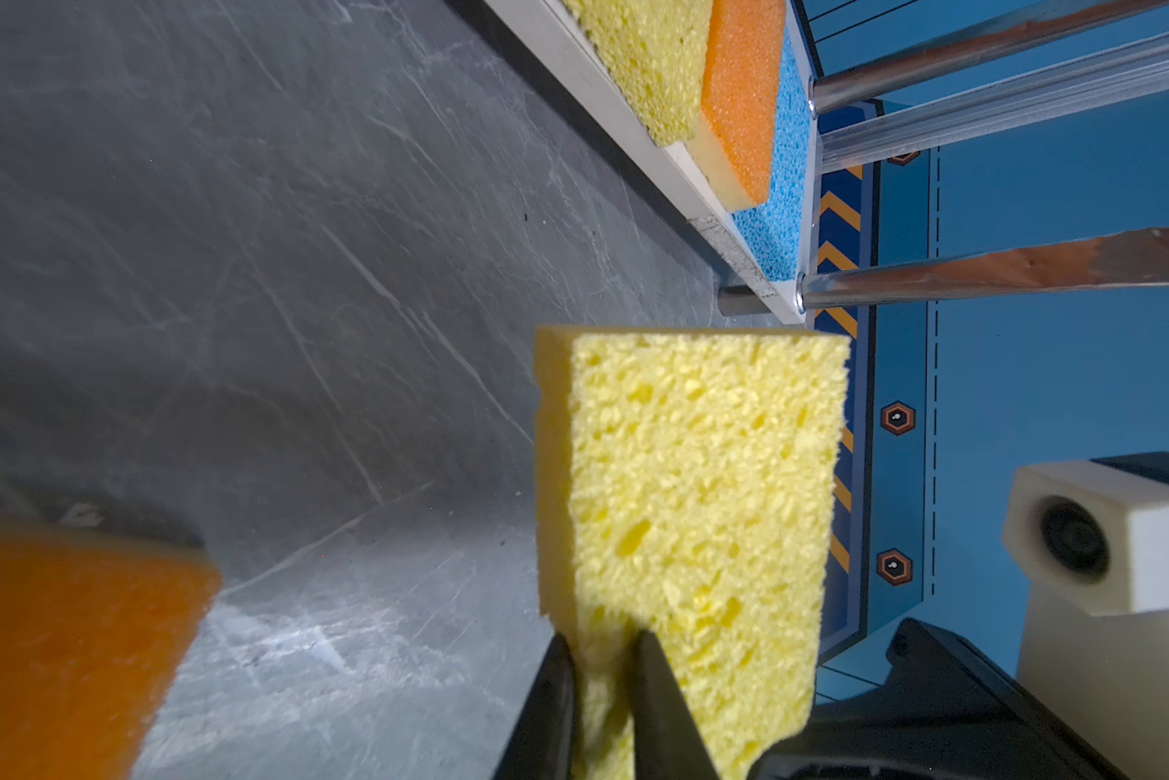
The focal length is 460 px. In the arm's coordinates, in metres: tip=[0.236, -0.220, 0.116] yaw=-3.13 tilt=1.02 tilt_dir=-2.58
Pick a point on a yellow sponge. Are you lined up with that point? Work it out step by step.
Yellow sponge: pixel (688, 426)
Going straight down, the gripper lands at: (346, 559)
Offset right in the picture ≈ 0.006 m
Offset up in the picture ≈ 0.045 m
Picture right, in the arm's axes = (cos(yaw), sin(yaw)) = (cos(-3.13), sin(-3.13)) = (-1.000, -0.012)
Picture up, in the arm's axes = (-sin(yaw), cos(yaw)) = (0.012, -1.000)
Move = offset right · picture right + offset up · picture up = 0.006 · (-1.000, -0.012) + 0.045 · (0.012, -1.000) = (-0.005, -0.045) m
Goal = tip + move = (0.236, -0.220) + (-0.005, -0.045) = (0.231, -0.265) m
Length of the move = √((-0.005)² + (-0.045)²) = 0.045 m
Lined up (within 0.02 m)? 0.045 ≥ 0.02, so no
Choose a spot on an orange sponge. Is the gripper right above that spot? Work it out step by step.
Orange sponge: pixel (84, 610)
Going straight down, the gripper lands at: (346, 559)
Offset right in the picture ≈ -0.060 m
Offset up in the picture ≈ 0.010 m (as if seen from straight overhead; perspective puts the point's pixel below the landing spot)
Picture right, in the arm's axes = (cos(yaw), sin(yaw)) = (cos(-3.13), sin(-3.13)) = (-1.000, -0.012)
Picture up, in the arm's axes = (-sin(yaw), cos(yaw)) = (0.012, -1.000)
Move = offset right · picture right + offset up · picture up = -0.060 · (-1.000, -0.012) + 0.010 · (0.012, -1.000) = (0.060, -0.009) m
Goal = tip + move = (0.236, -0.220) + (0.060, -0.009) = (0.296, -0.229) m
Length of the move = √(0.060² + (-0.009)²) = 0.061 m
Lined up (within 0.02 m)? 0.061 ≥ 0.02, so no
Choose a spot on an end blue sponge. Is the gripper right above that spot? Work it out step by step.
End blue sponge: pixel (770, 223)
Going straight down, the gripper lands at: (346, 559)
Offset right in the picture ≈ 0.182 m
Offset up in the picture ≈ 0.138 m
Picture right, in the arm's axes = (cos(yaw), sin(yaw)) = (cos(-3.13), sin(-3.13)) = (-1.000, -0.012)
Picture up, in the arm's axes = (-sin(yaw), cos(yaw)) = (0.012, -1.000)
Move = offset right · picture right + offset up · picture up = 0.182 · (-1.000, -0.012) + 0.138 · (0.012, -1.000) = (-0.180, -0.140) m
Goal = tip + move = (0.236, -0.220) + (-0.180, -0.140) = (0.056, -0.360) m
Length of the move = √((-0.180)² + (-0.140)²) = 0.228 m
Lined up (within 0.02 m)? 0.228 ≥ 0.02, so no
